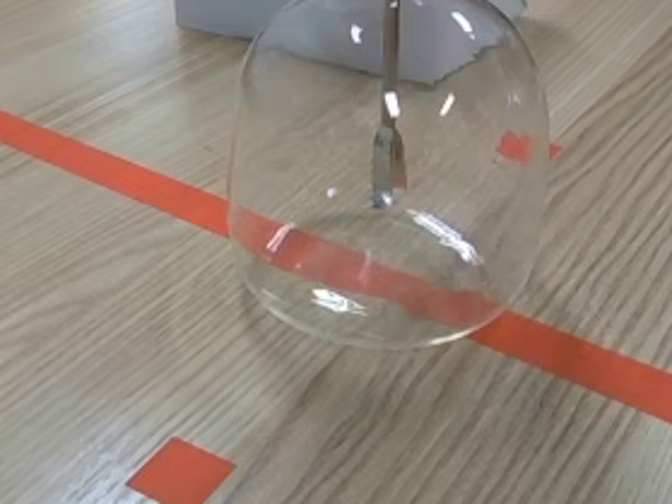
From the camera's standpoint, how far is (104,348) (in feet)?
0.972

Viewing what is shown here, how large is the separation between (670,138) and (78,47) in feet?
0.971

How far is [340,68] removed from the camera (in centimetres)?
24.5

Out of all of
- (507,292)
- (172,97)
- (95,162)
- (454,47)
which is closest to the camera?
(454,47)

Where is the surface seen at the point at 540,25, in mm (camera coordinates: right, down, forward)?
(111, -125, 524)

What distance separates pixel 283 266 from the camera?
0.271 meters

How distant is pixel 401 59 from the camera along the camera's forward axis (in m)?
0.242

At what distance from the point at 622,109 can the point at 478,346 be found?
0.188 meters

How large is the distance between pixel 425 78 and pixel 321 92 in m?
0.027

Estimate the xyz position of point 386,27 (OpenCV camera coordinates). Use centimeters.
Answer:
(1.3, -5.8, 24.2)

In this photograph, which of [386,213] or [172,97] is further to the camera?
[172,97]

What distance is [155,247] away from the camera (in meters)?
0.342

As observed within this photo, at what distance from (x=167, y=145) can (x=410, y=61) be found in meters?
0.187

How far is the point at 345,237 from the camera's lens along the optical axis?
0.838 feet

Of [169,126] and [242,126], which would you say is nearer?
[242,126]

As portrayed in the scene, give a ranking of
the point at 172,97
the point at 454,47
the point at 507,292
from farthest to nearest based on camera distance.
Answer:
the point at 172,97, the point at 507,292, the point at 454,47

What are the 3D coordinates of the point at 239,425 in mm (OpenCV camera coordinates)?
(-28, 49, 272)

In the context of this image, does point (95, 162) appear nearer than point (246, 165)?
No

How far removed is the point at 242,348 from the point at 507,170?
10.2 cm

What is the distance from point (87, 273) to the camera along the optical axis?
0.327 m

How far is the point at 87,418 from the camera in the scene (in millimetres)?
272

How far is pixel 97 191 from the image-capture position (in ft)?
1.223

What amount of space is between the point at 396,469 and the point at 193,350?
0.245ft
